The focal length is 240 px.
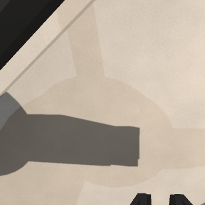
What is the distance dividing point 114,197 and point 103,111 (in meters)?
0.074

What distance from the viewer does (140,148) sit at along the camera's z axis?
0.512ft

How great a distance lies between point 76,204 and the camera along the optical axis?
19.0cm

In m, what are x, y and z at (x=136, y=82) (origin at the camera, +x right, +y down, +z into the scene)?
(0.019, -0.011, 0.134)

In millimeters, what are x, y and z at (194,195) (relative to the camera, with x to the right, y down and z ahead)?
(67, 68, 170)

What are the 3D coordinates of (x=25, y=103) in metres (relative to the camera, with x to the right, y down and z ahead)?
(-0.045, 0.001, 0.151)

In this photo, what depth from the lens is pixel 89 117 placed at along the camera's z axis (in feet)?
0.490

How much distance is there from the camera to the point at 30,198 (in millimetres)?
192

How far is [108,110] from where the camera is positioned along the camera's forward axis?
145 millimetres

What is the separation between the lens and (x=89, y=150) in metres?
0.162

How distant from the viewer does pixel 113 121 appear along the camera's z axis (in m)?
0.148

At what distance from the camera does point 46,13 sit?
0.126m

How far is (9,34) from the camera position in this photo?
0.134 meters
